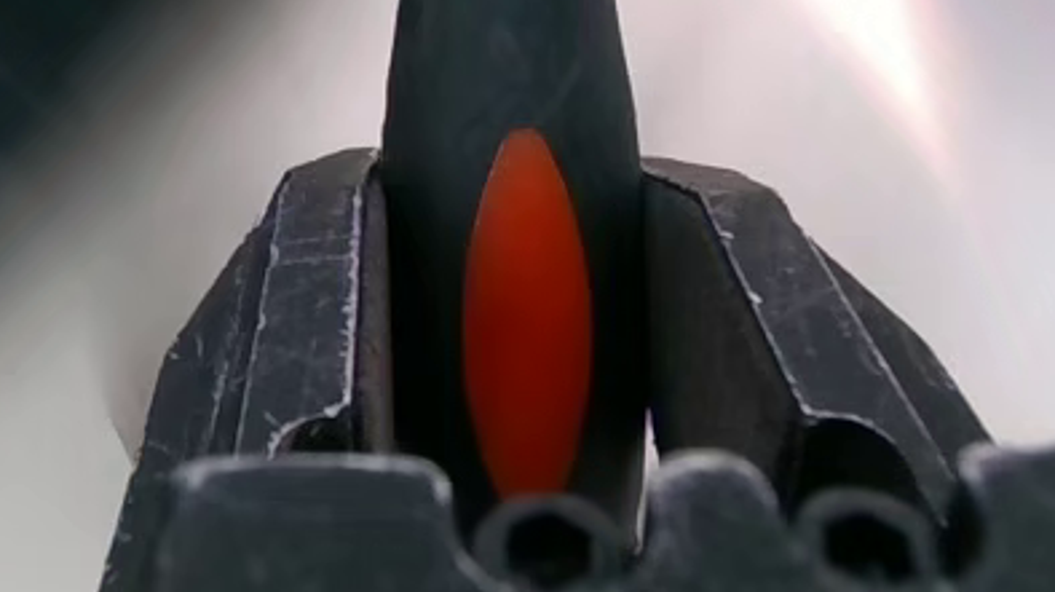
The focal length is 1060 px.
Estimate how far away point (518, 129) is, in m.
0.086
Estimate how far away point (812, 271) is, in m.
0.072
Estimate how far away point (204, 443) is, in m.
0.060
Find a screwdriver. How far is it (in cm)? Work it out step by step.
Location: (507, 159)
Edges: (397, 29), (617, 22)
Apparent size = √((617 - 397)² + (29 - 22)²) = 220 px
Physical size ≈ 1.9 cm
Distance from the camera = focal length × physical size / apparent size = 1060 × 1.9 / 220 = 9.2 cm
